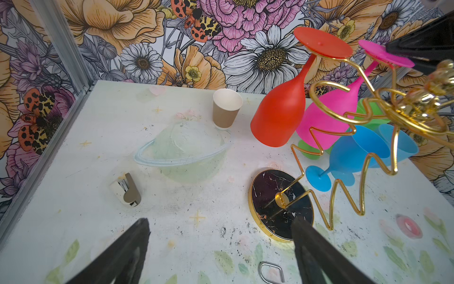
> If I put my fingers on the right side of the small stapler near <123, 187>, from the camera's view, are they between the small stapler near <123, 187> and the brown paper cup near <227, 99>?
yes
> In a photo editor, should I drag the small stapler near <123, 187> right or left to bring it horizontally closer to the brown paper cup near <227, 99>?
right
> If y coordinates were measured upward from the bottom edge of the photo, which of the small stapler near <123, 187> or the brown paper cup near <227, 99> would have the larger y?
the brown paper cup
